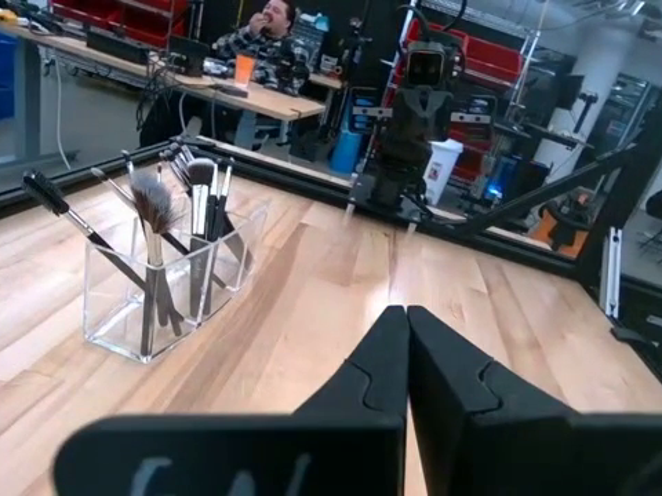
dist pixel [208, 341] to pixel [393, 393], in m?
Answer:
Roughly 0.324 meters.
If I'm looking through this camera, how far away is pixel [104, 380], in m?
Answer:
Depth: 0.303 meters.
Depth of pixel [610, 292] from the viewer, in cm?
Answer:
About 64.8 centimeters.
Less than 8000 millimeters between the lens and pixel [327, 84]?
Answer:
yes
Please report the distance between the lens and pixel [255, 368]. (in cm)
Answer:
The camera is 35.0 centimeters from pixel [255, 368].
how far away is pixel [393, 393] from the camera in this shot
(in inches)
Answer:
Estimated at 2.5 inches.
